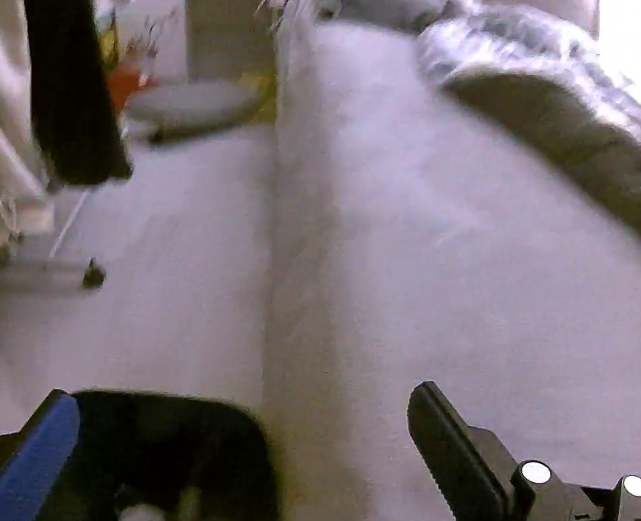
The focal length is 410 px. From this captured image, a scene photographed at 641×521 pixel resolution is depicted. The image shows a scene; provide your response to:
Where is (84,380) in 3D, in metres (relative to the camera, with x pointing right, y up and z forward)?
(-0.408, -0.215, 0.619)

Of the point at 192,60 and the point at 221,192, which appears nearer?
the point at 221,192

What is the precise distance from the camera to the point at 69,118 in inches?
19.32

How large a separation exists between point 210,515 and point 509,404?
45.1 centimetres

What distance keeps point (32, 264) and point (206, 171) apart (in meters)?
0.58

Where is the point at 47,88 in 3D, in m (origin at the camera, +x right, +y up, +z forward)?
(-0.367, 0.247, 0.446)

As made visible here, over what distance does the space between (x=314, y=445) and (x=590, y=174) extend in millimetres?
447

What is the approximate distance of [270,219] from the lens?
101.8 centimetres

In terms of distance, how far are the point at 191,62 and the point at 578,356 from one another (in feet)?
5.71

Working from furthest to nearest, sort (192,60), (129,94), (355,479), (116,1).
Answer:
1. (192,60)
2. (129,94)
3. (116,1)
4. (355,479)

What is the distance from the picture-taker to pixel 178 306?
0.78 m

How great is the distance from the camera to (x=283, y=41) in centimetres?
133.0

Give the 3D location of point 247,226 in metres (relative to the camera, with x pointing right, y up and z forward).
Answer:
(-0.175, 0.083, 0.989)

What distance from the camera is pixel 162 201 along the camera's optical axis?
40.21 inches

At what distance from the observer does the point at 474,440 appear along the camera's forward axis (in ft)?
0.28

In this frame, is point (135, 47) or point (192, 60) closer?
point (135, 47)

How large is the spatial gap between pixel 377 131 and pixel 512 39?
1176 mm

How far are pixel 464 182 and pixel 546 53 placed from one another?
1264mm

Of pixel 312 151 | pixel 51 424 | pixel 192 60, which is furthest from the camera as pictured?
pixel 192 60

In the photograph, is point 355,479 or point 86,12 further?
point 86,12

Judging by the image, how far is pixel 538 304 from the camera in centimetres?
28.2

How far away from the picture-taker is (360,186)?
39.7 cm

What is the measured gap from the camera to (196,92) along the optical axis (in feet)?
4.46
